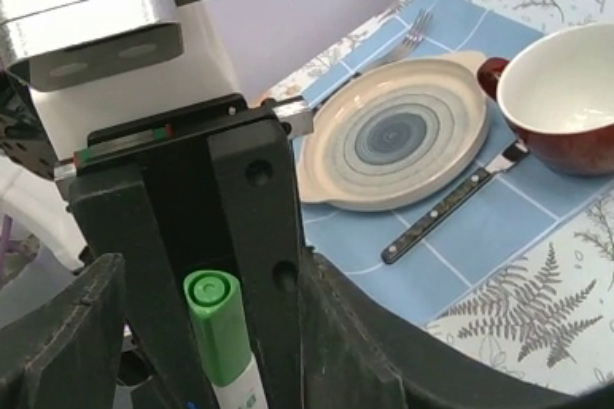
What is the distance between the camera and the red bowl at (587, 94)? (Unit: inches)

18.9in

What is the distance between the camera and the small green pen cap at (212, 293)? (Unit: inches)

5.3in

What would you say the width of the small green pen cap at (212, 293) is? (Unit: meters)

0.012m

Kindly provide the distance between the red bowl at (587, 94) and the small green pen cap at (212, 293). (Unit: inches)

18.1in

